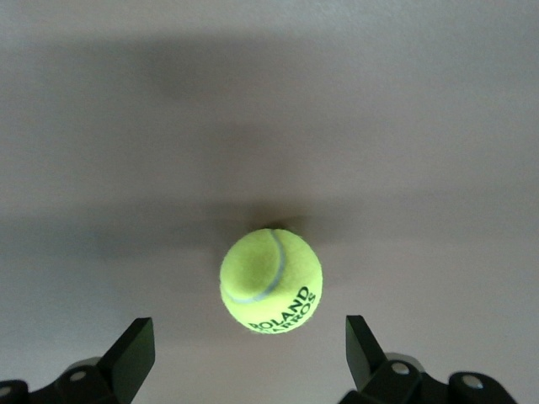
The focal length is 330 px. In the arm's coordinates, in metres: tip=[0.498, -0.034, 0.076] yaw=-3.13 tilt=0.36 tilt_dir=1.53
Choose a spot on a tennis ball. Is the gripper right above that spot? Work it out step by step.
Tennis ball: pixel (270, 269)
Spot straight below the gripper: (252, 287)
Gap right in the picture ~ 0.010 m
Gap up in the picture ~ 0.008 m
Picture right, in the arm's axes = (cos(yaw), sin(yaw)) = (cos(-3.13), sin(-3.13)) = (-1.000, -0.012)
Picture up, in the arm's axes = (-sin(yaw), cos(yaw)) = (0.012, -1.000)
Move = gap right * picture right + gap up * picture up = 0.010 * (-1.000, -0.012) + 0.008 * (0.012, -1.000) = (-0.010, -0.008) m
Goal = tip + move = (0.498, -0.034) + (-0.010, -0.008) = (0.488, -0.042) m
Distance to move = sqrt((-0.010)**2 + (-0.008)**2) = 0.013 m
Lined up (within 0.02 m)? 0.013 < 0.02, so yes
